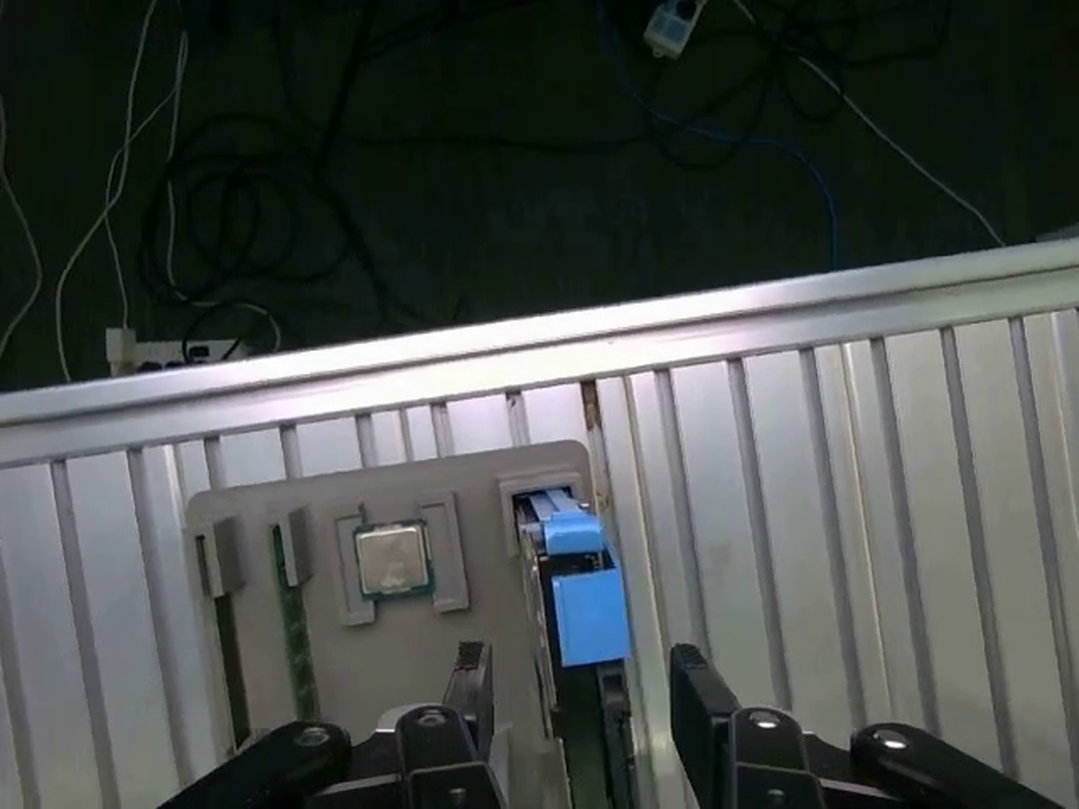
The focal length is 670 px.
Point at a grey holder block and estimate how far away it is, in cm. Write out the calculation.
Pixel: (435, 506)
Edges: (434, 492), (452, 610)
Apparent size = √((452 − 434)² + (610 − 492)²) = 119 px
True size ≈ 6.0 cm
Distance from the camera = focal length × true size / apparent size = 670 × 6.0 / 119 = 33.8 cm
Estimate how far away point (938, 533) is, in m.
0.361
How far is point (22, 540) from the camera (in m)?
0.341
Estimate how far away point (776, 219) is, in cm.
120.0
